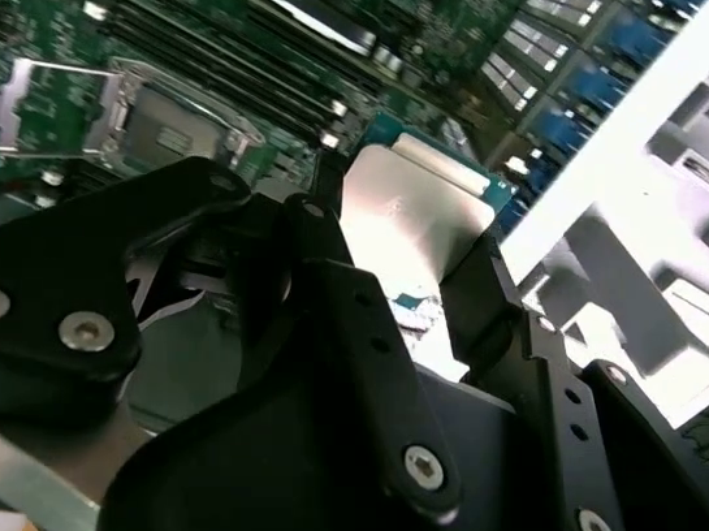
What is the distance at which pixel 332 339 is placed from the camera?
7.9 cm

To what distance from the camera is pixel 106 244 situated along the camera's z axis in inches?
3.16

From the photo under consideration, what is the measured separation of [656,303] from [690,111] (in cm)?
11.5

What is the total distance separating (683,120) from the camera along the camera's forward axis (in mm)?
299

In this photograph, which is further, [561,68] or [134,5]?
[134,5]

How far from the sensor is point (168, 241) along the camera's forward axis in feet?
0.303

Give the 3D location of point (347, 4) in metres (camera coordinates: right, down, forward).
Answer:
(-0.004, -0.149, 0.289)

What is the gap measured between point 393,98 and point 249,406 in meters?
0.278

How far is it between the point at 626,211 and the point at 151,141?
1.097 ft

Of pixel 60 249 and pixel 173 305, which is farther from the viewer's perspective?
pixel 173 305

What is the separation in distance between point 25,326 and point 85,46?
0.303 m

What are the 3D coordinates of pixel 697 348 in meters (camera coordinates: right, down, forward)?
(0.175, 0.042, 0.261)

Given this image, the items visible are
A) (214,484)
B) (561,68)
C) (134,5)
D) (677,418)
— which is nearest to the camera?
(214,484)

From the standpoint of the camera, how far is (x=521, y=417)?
9.3 centimetres

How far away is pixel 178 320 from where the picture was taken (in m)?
0.349

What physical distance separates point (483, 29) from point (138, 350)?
290 mm

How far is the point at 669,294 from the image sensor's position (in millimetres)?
403

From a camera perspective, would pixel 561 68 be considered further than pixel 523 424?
Yes

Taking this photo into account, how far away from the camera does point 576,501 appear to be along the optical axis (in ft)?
0.235

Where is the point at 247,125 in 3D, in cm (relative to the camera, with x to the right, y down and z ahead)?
(-6.8, -8.9, 32.6)

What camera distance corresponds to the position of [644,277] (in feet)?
1.037

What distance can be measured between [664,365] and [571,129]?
0.147 meters

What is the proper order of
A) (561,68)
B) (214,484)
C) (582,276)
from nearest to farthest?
(214,484)
(561,68)
(582,276)
